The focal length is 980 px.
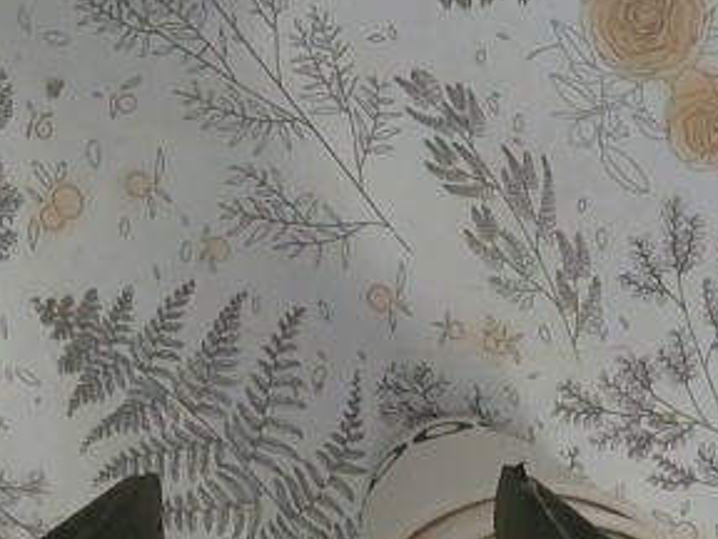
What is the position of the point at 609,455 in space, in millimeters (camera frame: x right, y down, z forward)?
(86, 64, 335)

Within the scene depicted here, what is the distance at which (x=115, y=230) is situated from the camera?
0.327 metres

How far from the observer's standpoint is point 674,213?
334 mm

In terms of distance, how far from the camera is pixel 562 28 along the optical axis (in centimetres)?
33.2

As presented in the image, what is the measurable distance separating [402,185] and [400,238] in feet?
0.057

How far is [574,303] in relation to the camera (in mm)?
333

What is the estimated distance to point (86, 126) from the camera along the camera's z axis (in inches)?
12.84

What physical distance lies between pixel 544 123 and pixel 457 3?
0.048 metres

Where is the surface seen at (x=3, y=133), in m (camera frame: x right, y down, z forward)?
(-0.117, -0.044, 0.325)

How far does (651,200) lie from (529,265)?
4.6 centimetres

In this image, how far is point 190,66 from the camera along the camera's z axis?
1.074ft

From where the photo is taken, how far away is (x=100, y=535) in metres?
0.111

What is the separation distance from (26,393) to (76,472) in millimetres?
32

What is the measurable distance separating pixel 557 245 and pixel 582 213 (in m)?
0.014

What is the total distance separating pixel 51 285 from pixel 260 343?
2.85 inches

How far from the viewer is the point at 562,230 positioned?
333mm

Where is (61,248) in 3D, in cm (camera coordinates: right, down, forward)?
(-9.9, -0.7, 32.6)

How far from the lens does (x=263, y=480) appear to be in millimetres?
330
